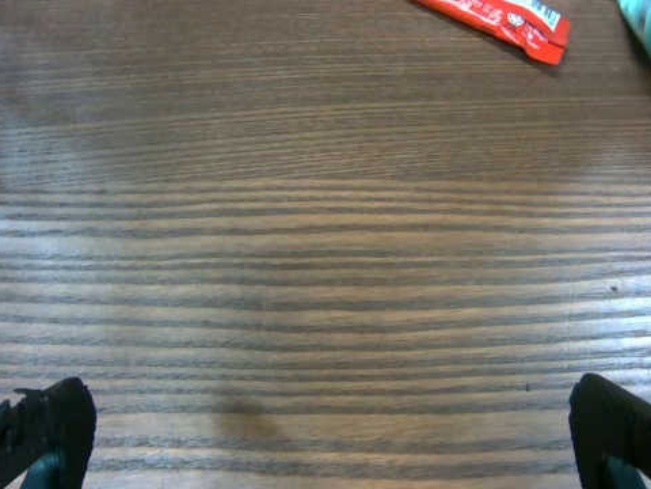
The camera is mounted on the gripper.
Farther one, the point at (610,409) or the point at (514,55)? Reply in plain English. Looking at the point at (610,409) and the point at (514,55), the one further back is the point at (514,55).
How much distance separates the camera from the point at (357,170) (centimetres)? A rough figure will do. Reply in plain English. The point at (357,170) is at a depth of 19 cm.
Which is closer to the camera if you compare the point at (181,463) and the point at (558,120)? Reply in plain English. Between the point at (558,120) and the point at (181,463), the nearer to the camera turns out to be the point at (181,463).
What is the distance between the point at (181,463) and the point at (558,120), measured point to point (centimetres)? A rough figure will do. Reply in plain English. As the crow flies, the point at (181,463) to the point at (558,120) is 21 cm.
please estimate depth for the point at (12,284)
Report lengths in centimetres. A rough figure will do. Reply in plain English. The camera sees the point at (12,284) at a depth of 17 cm.
